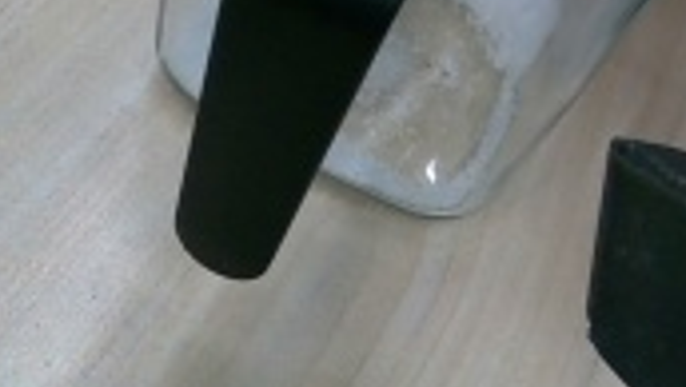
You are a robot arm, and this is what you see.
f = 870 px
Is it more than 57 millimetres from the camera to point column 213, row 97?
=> yes
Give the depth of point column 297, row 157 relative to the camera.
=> 10 centimetres
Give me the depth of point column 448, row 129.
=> 14 centimetres
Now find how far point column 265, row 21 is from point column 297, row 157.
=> 2 centimetres
